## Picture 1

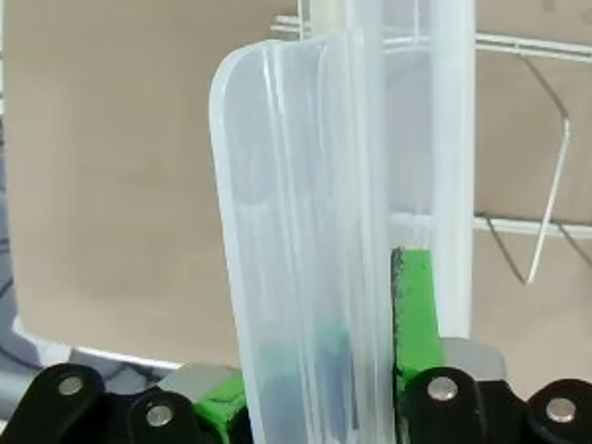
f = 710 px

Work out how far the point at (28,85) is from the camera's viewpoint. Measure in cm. 34.7
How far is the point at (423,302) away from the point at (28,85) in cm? 28.0
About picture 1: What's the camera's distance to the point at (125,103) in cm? 34.5
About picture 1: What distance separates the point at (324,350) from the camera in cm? 12.3
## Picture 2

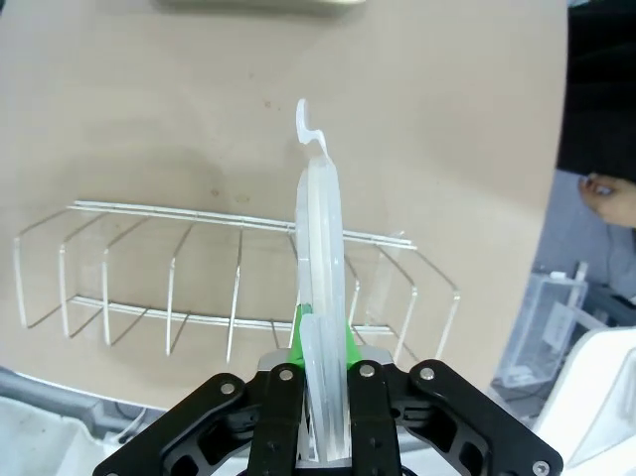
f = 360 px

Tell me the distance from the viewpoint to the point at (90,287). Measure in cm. 28.1
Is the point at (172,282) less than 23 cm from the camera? no
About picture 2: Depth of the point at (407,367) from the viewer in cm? 35.3
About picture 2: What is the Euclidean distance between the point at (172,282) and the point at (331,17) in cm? 26.0
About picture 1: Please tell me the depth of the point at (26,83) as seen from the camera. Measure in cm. 34.6
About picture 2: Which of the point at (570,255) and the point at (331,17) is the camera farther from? point at (570,255)
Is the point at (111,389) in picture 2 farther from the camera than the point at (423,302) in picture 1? yes
